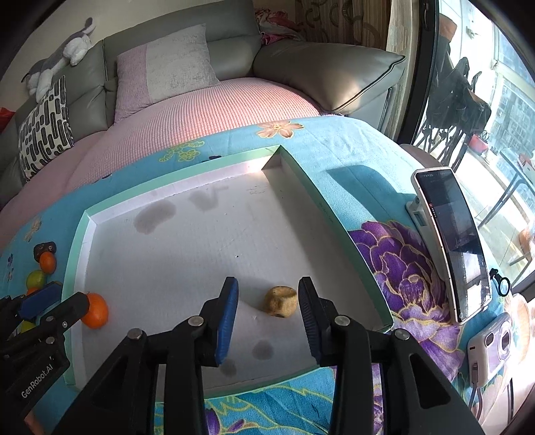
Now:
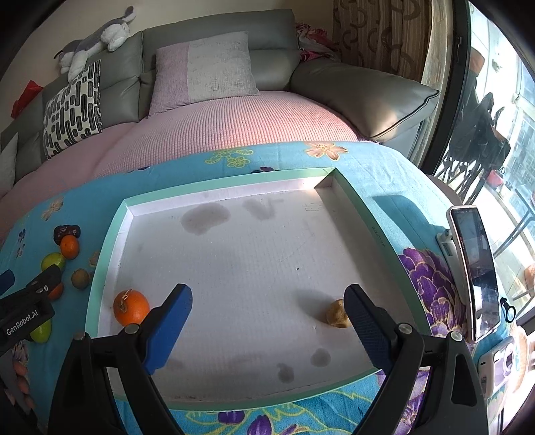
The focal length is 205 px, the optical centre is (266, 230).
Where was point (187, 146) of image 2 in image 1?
[147, 147]
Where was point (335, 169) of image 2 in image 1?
[280, 147]
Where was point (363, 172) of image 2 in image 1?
[319, 145]
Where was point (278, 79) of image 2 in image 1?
[239, 66]
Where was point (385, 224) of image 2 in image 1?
[339, 198]
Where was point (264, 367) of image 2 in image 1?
hidden
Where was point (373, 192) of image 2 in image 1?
[328, 165]
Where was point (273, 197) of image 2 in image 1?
[218, 186]
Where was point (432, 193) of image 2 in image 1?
[401, 160]
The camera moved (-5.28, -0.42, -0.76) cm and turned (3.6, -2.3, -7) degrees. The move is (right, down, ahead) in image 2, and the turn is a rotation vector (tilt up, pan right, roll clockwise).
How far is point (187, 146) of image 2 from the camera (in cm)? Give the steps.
Match in image 1: (147, 147)
Lens distortion: too large to triangulate
Depth by eye ≈ 39.0 cm
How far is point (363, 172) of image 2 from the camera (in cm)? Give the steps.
Match in image 1: (319, 145)
Lens distortion: too large to triangulate
Depth by eye ≈ 30.4 cm
